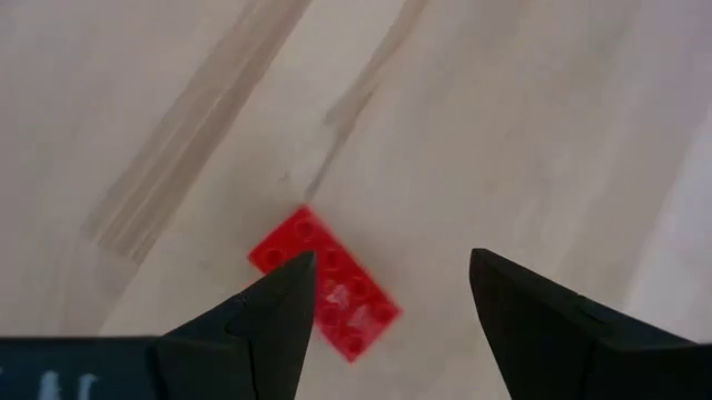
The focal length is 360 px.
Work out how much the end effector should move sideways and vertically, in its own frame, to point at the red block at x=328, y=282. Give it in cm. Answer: Left: 2.3 cm and down: 2.7 cm.
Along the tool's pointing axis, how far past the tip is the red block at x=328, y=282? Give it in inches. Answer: 1.2 in.
